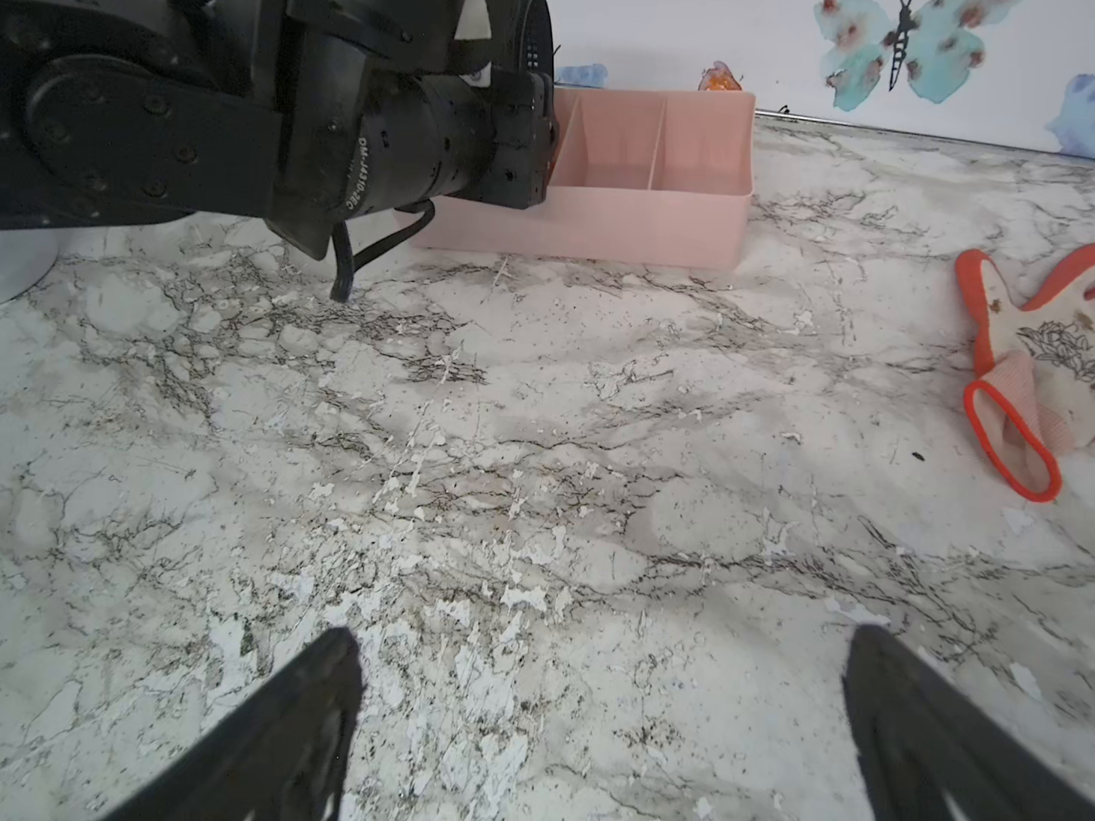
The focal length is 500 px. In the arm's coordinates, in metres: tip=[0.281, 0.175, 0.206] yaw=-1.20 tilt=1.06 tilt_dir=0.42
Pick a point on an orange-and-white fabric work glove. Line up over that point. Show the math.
Orange-and-white fabric work glove: at (1077, 352)
Spot straight below the gripper: (620, 706)
Gap right in the picture ≈ 0.293 m
Gap up in the picture ≈ 0.179 m
Picture right, in the arm's axes = (cos(yaw), sin(yaw)) = (cos(-1.20), sin(-1.20)) = (0.362, -0.932)
Picture up, in the arm's axes = (-sin(yaw), cos(yaw)) = (0.932, 0.362)
Move = gap right × picture right + gap up × picture up = 0.293 × (0.362, -0.932) + 0.179 × (0.932, 0.362) = (0.273, -0.208) m
Goal = tip + move = (0.281, 0.175) + (0.273, -0.208) = (0.554, -0.033) m
Distance to move = √(0.273² + (-0.208)²) = 0.343 m
Lined up already (within 0.02 m)? 0.343 ≥ 0.02, so no
